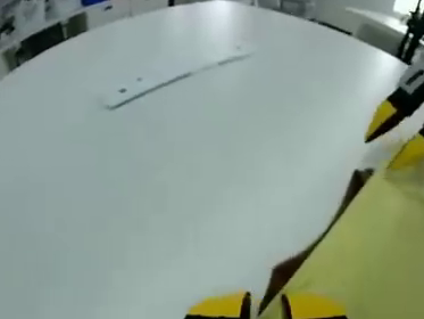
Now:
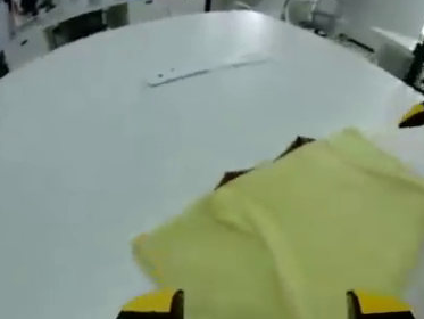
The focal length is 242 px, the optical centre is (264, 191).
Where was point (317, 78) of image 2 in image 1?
[330, 70]
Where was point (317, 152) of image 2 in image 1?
[384, 193]
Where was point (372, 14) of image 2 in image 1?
out of view
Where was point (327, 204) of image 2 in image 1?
[420, 280]
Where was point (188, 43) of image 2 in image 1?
[156, 42]
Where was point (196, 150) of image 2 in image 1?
[204, 227]
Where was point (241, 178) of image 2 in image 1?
[301, 276]
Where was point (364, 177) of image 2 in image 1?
out of view
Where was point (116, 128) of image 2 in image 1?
[66, 193]
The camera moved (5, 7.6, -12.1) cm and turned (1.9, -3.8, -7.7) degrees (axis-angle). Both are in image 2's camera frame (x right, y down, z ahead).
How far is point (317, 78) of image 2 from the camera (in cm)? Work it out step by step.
Same point in image 1: (330, 70)
Lens distortion: too large to triangulate
Depth ≈ 50.5 cm
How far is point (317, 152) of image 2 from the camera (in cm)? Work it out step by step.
Same point in image 1: (384, 193)
Lens distortion: too large to triangulate
Depth ≈ 31.4 cm
